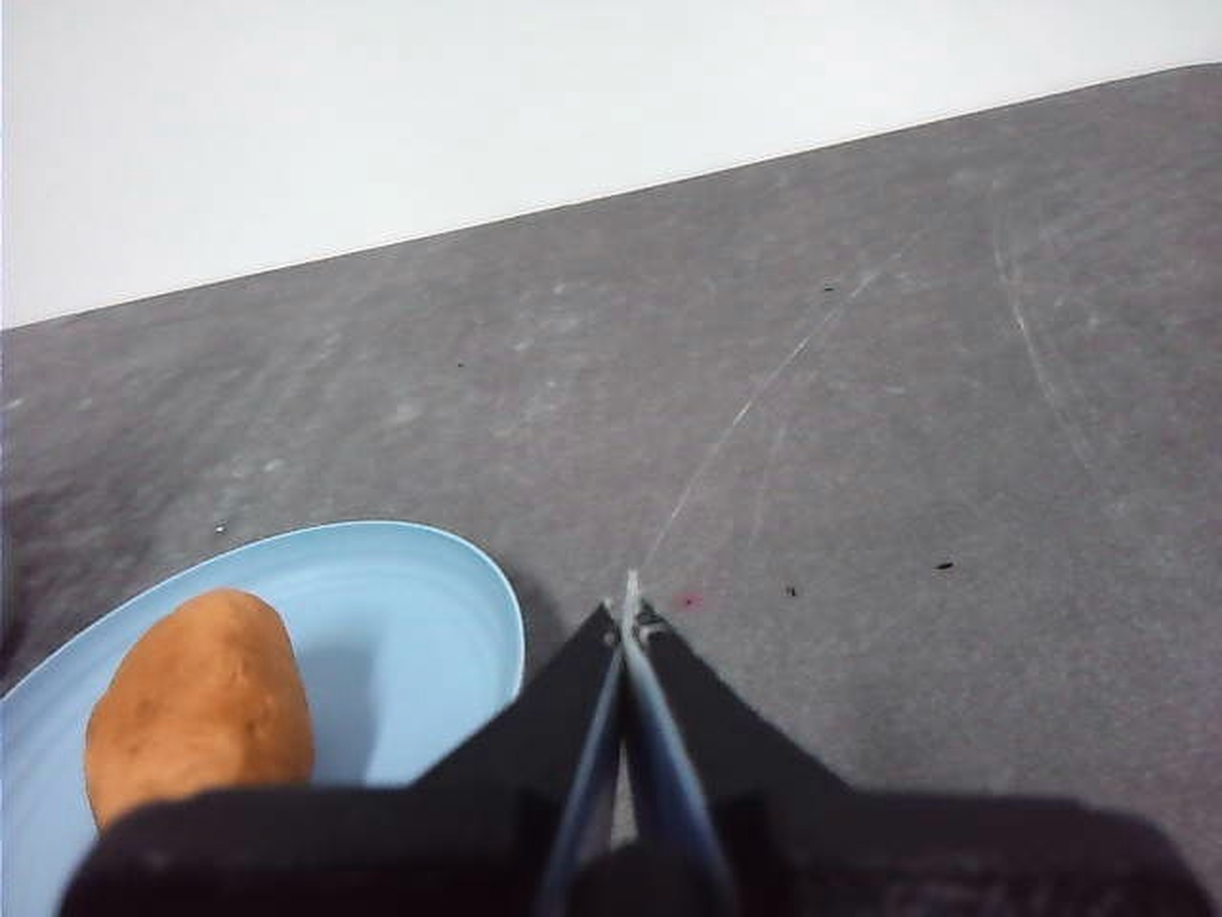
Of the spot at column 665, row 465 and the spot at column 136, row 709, the spot at column 136, row 709 is higher.
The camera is twenty-two centimetres above the table.
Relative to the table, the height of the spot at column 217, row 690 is five centimetres.
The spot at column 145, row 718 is six centimetres above the table.
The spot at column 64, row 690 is two centimetres above the table.
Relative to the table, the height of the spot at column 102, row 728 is five centimetres.
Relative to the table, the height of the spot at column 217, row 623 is six centimetres.
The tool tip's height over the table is twelve centimetres.
